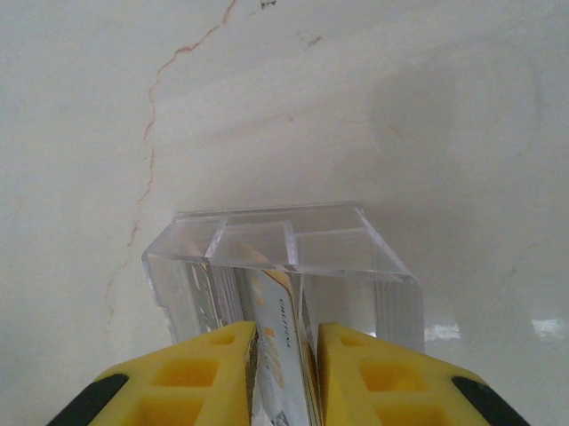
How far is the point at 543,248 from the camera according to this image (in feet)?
0.426

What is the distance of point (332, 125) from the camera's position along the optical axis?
0.465ft

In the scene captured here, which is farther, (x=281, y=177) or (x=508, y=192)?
(x=281, y=177)

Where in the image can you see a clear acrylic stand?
(342, 238)

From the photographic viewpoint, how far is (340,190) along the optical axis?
148mm

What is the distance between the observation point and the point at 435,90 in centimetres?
12.6

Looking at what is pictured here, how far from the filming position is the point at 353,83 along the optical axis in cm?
13.4

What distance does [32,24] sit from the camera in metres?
0.172

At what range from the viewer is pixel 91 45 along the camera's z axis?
6.52 inches

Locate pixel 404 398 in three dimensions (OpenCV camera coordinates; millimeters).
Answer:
(20, 31, 58)

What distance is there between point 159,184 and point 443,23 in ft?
0.462

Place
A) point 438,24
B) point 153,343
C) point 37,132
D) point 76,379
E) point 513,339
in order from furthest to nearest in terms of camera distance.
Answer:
point 76,379 → point 153,343 → point 37,132 → point 513,339 → point 438,24

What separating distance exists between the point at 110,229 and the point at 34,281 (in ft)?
0.287

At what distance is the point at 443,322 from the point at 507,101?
0.092m

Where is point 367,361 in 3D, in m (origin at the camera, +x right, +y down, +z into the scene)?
(0.017, 0.030, 0.070)

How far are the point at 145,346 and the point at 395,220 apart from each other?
0.171 metres

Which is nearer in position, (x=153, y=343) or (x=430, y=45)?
(x=430, y=45)

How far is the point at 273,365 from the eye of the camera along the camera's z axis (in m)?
0.132
